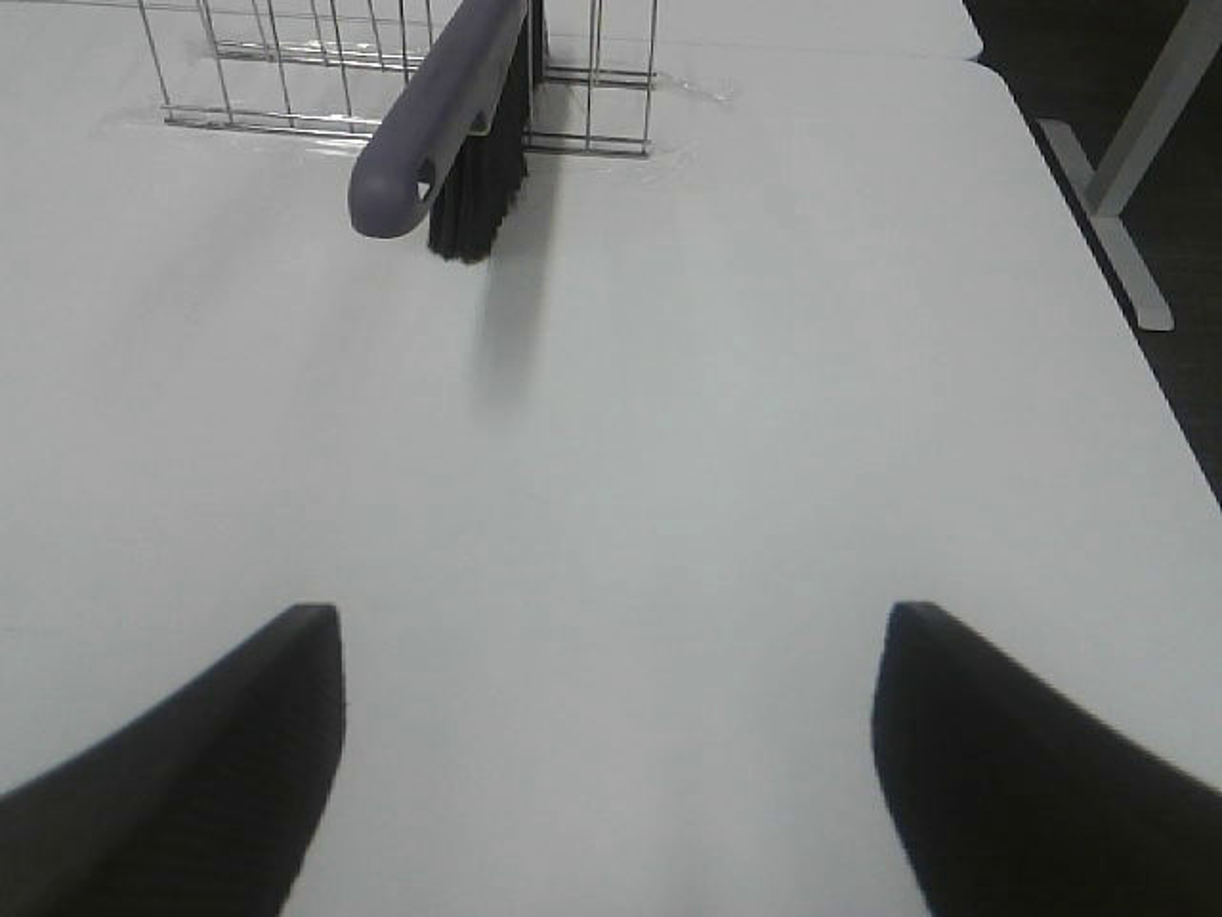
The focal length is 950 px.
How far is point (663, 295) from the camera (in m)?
0.521
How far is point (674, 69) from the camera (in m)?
0.675
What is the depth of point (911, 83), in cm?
68.4
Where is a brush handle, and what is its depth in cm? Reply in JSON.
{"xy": [447, 104], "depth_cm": 39.3}
